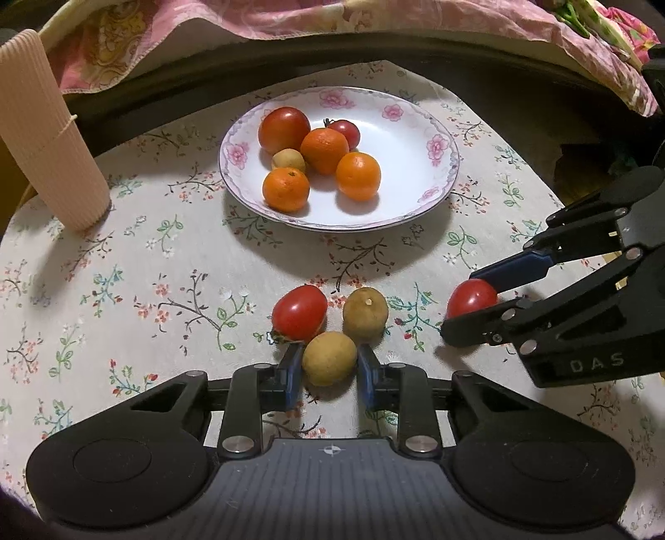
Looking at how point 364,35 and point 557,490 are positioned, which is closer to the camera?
point 557,490

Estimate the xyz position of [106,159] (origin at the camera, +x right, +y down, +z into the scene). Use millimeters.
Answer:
(-228, -122, 236)

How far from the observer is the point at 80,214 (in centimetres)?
19.2

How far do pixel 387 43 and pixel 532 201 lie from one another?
0.224m

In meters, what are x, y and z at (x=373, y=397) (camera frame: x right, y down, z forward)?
(0.015, 0.042, 0.105)

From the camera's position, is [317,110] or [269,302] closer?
[269,302]

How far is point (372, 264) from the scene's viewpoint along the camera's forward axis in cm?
19.5

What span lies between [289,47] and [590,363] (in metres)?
0.328

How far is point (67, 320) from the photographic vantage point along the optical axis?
0.166 meters

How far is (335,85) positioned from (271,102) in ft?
0.237

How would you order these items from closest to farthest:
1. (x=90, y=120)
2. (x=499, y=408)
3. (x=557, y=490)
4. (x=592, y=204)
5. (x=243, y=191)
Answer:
(x=557, y=490) → (x=499, y=408) → (x=592, y=204) → (x=243, y=191) → (x=90, y=120)

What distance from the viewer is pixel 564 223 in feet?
0.464

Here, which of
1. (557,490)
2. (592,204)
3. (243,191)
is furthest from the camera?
(243,191)

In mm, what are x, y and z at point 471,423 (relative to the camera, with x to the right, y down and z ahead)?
(37, 38, 69)

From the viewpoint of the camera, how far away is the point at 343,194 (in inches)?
8.55

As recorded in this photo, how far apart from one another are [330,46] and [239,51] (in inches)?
3.58

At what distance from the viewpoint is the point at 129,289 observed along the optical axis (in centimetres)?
18.3

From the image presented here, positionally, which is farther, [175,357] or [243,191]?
[243,191]

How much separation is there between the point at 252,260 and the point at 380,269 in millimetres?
82

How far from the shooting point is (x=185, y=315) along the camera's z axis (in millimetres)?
176

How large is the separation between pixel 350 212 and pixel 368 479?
0.179 metres

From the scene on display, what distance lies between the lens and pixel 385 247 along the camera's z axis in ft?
0.656

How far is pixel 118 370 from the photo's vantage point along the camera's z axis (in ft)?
0.504
